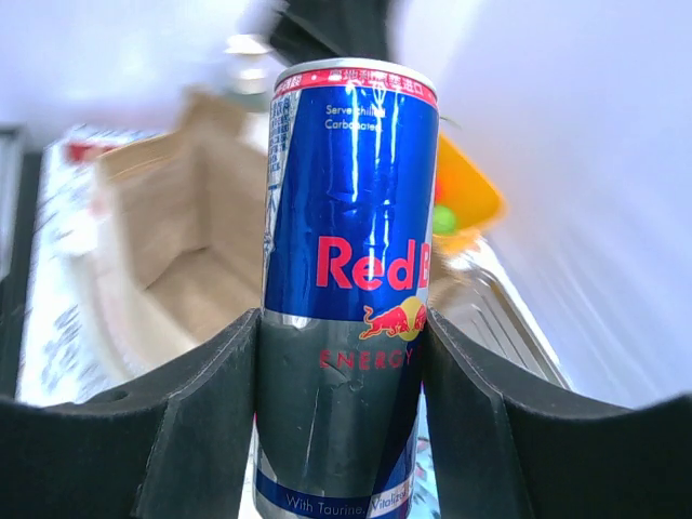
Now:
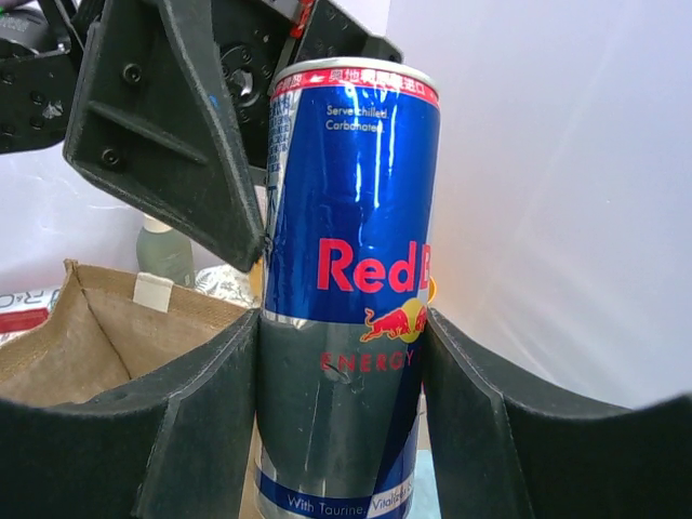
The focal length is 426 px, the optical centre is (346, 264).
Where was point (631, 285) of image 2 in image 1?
out of view
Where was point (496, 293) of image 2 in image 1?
[561, 222]
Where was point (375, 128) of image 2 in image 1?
moved
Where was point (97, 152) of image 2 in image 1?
moved
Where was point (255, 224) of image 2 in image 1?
moved
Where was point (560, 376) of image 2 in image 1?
[606, 310]
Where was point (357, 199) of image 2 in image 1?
moved
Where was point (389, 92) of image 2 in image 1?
moved
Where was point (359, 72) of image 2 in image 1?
moved
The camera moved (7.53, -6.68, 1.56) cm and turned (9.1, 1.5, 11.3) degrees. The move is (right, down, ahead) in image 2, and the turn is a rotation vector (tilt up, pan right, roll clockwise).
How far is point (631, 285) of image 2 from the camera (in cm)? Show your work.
Same point in image 1: out of view, so can't triangulate
Estimated depth ≈ 48.1 cm
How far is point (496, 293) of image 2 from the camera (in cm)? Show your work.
Same point in image 1: (561, 222)
Lens distortion: small
With the camera's turn undone = (561, 222) rotated by (-9.1, -1.5, -11.3) degrees = (540, 250)
Parallax in x = 540 − 496 = 44 px
Pixels from centre = 540 − 346 = 194 px
Depth = (focal length × move right − pixels from centre × move ahead) / parallax = (426 × 7.53 − 194 × 1.56) / 44 = (3207.78 − 302.64) / 44 = 2905.14 / 44 = 66.0 cm
